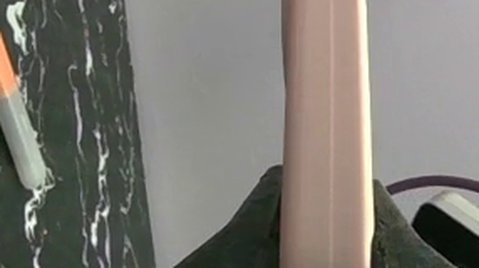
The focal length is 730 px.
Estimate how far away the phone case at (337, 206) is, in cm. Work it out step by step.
True span ≈ 1.2 cm
Edge pixels: (280, 206), (374, 206)
Span in pixels = 374 − 280 = 94 px
Depth = focal length × true span ÷ span in pixels = 730 × 1.2 ÷ 94 = 9.3 cm
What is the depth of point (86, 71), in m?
0.671
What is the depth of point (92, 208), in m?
0.636
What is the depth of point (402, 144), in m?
0.802
